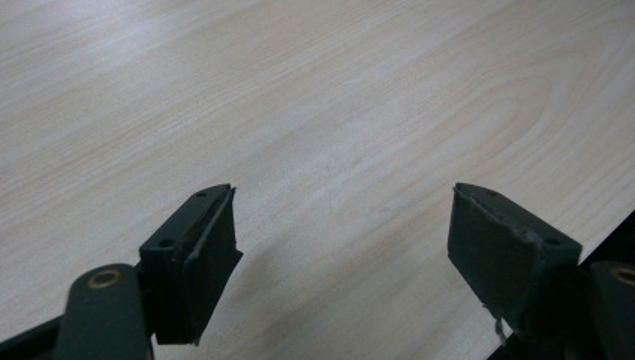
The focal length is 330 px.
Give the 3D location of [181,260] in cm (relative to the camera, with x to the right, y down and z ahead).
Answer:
(-2.8, 1.6, 6.6)

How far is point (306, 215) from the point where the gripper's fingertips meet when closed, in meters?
0.021

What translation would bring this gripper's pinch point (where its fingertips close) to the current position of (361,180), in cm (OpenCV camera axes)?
(0.9, -0.7, 2.1)

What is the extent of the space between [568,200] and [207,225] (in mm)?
140

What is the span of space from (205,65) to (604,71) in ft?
0.649

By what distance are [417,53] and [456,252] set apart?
0.112m

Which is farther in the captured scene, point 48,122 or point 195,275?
point 48,122

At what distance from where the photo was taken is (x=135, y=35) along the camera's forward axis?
166 mm

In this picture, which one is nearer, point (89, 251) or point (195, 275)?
point (195, 275)

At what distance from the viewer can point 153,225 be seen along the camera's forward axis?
12.5cm

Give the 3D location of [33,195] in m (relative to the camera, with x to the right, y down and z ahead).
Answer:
(-0.113, 0.006, 0.129)

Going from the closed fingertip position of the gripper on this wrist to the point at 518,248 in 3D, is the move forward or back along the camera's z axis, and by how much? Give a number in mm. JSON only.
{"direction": "back", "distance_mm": 47}

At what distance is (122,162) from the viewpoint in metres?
0.135

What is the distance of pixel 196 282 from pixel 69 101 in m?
0.130

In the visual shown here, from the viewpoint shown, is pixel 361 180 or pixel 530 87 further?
pixel 530 87

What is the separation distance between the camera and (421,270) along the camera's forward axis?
0.120 metres

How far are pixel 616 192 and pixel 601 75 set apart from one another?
2.56 inches

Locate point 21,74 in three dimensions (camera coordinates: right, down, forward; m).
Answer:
(-0.141, -0.050, 0.154)

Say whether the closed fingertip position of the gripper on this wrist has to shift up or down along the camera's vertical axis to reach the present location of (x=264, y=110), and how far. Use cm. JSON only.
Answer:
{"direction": "up", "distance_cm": 3.9}

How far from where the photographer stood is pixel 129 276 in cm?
6.4

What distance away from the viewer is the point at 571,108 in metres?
0.152

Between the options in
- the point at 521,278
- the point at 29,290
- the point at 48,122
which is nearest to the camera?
the point at 521,278

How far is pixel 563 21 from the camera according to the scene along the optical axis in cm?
17.6

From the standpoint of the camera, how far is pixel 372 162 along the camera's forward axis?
0.452 feet

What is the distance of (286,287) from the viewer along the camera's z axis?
4.58 inches

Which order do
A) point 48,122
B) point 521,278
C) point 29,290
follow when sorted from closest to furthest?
point 521,278 < point 29,290 < point 48,122

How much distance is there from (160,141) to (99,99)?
1.56 inches
